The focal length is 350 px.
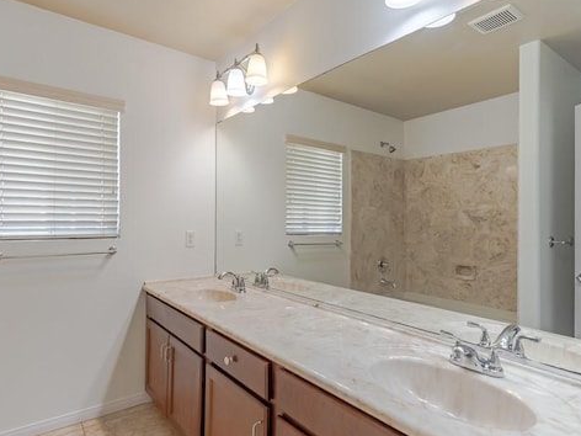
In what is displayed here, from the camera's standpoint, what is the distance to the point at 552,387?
0.99 meters

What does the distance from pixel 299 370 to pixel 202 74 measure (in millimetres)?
2298

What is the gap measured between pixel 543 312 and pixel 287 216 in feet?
4.36

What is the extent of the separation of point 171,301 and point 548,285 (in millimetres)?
1664

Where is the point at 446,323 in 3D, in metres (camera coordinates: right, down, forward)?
(0.58, 0.40, 1.38)

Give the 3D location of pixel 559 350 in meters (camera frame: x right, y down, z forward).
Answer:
(0.79, 0.39, 1.10)

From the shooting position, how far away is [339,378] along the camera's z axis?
1.00 m

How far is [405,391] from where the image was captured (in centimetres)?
104

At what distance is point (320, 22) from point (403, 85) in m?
0.64

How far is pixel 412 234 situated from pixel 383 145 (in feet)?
1.40

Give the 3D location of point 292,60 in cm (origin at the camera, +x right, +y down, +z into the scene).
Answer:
(0, -90, 206)

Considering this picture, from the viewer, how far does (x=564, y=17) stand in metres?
1.13

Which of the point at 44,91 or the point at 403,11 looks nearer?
the point at 403,11

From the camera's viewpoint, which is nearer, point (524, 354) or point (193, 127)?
point (524, 354)

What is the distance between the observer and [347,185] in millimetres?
1833

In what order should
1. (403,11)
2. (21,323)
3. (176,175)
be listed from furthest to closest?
(176,175) > (21,323) > (403,11)

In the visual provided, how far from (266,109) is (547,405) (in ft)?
6.43

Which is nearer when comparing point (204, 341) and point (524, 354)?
point (524, 354)

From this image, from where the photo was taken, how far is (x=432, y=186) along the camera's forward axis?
1.45 metres

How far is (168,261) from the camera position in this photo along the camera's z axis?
8.04ft

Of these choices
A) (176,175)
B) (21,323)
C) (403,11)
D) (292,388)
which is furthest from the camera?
(176,175)

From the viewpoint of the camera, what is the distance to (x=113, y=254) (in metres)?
2.20

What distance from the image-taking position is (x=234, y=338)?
4.56 ft
